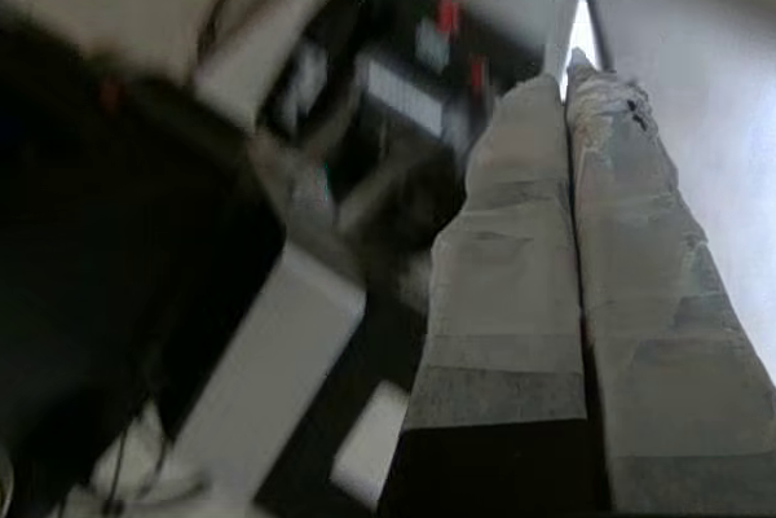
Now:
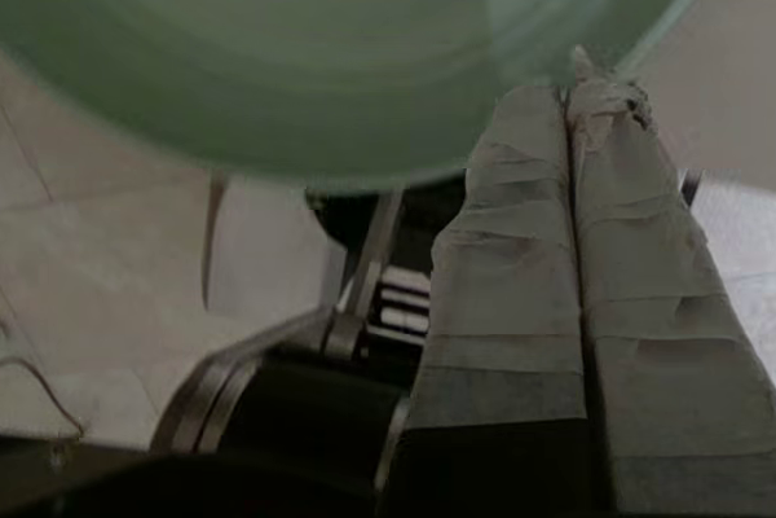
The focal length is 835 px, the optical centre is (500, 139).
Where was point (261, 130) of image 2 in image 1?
out of view
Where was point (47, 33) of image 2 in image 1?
out of view
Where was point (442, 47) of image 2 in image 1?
out of view
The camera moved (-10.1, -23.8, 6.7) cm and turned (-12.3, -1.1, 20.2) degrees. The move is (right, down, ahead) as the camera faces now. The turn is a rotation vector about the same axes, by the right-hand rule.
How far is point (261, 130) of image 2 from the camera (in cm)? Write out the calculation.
Same point in image 1: out of view, so can't triangulate
Estimated depth ≈ 21.2 cm
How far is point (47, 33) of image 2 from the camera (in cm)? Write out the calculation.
Same point in image 1: out of view, so can't triangulate
Estimated depth ≈ 19.7 cm
